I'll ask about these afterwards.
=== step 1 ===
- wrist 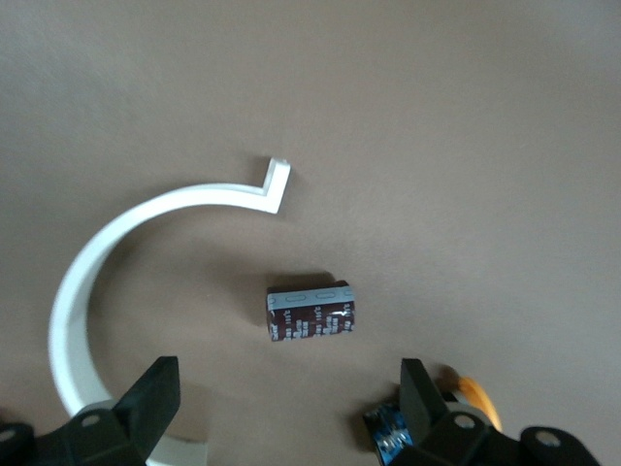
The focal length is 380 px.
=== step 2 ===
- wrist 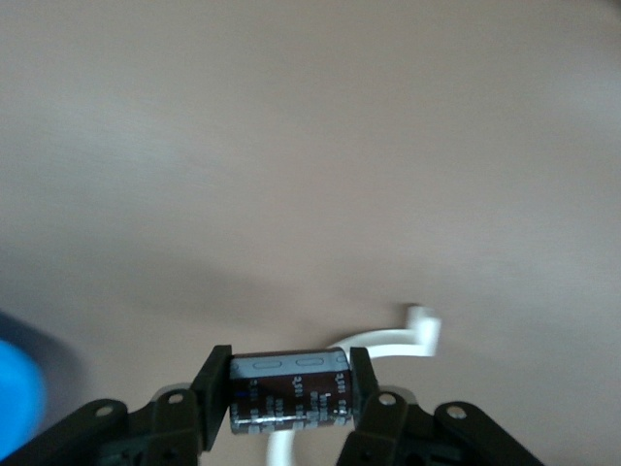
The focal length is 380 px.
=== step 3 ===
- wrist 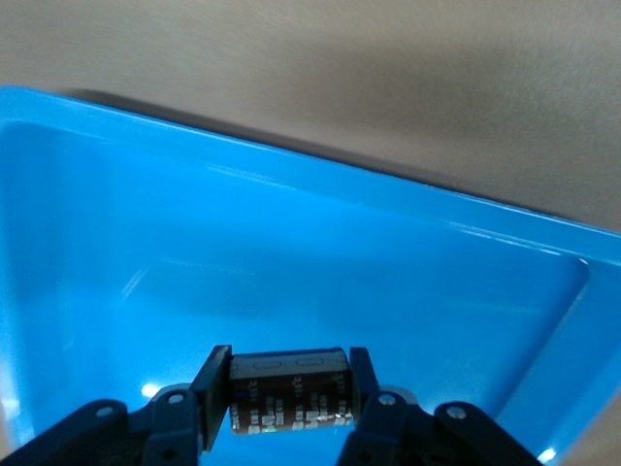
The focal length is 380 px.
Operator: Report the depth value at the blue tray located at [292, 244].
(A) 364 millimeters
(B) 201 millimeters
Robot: (B) 201 millimeters
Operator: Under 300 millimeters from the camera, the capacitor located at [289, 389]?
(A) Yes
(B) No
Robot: (A) Yes
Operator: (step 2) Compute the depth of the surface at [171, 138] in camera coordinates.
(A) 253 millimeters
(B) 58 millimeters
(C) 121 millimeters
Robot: (A) 253 millimeters
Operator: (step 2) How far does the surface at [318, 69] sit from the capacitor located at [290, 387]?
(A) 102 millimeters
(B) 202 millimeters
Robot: (B) 202 millimeters
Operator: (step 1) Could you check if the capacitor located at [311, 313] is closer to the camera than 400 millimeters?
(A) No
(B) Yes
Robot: (B) Yes
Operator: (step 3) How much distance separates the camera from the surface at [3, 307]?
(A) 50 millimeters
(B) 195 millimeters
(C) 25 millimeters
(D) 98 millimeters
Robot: (B) 195 millimeters
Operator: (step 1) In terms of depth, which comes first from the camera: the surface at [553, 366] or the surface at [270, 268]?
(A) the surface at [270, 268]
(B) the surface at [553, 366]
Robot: (A) the surface at [270, 268]
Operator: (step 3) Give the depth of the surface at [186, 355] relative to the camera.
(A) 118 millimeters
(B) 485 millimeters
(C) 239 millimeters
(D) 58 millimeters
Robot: (C) 239 millimeters
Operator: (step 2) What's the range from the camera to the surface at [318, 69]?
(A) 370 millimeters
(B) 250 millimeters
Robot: (B) 250 millimeters
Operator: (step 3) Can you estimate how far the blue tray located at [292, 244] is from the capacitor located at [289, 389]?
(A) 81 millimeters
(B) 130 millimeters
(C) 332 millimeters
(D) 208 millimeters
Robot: (A) 81 millimeters
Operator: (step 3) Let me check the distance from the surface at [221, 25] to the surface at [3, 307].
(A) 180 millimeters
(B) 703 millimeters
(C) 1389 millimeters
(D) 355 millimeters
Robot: (A) 180 millimeters
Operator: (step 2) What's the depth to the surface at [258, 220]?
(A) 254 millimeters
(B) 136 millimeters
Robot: (A) 254 millimeters
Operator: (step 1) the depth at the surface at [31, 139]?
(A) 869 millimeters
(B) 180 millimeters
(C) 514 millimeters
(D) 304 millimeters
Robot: (B) 180 millimeters
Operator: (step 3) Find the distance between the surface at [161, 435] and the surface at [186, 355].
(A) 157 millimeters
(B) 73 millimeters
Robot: (A) 157 millimeters
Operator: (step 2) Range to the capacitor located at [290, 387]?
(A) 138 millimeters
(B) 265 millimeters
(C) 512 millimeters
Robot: (A) 138 millimeters
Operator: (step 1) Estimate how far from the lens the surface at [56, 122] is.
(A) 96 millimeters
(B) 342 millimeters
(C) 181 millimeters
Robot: (C) 181 millimeters
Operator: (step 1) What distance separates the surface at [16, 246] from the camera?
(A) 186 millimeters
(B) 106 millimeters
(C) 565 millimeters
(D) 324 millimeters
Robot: (A) 186 millimeters
